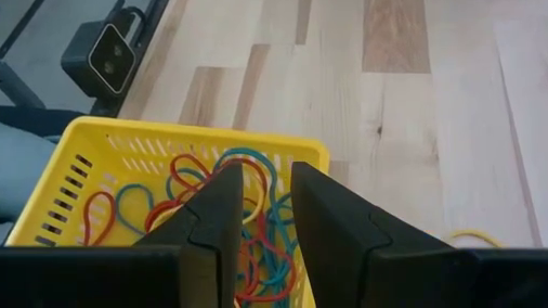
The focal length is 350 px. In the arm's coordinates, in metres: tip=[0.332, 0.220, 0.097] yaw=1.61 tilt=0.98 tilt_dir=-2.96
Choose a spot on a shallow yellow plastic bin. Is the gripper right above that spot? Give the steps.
Shallow yellow plastic bin: pixel (114, 154)
Where the gripper would land: (289, 250)
Error right in the picture ≈ -0.106 m
Error up in the picture ≈ 0.061 m
Picture right, in the arm's axes = (cos(yaw), sin(yaw)) = (cos(1.61), sin(1.61)) = (-0.039, 0.999)
Picture up, in the arm's axes = (-sin(yaw), cos(yaw)) = (-0.999, -0.039)
Move = error right × picture right + error up × picture up = -0.106 × (-0.039, 0.999) + 0.061 × (-0.999, -0.039) = (-0.057, -0.108) m
Goal = tip + move = (0.332, 0.220) + (-0.057, -0.108) = (0.275, 0.112) m
Length of the move = √((-0.057)² + (-0.108)²) = 0.122 m
Lined up (within 0.02 m)? 0.122 ≥ 0.02, so no
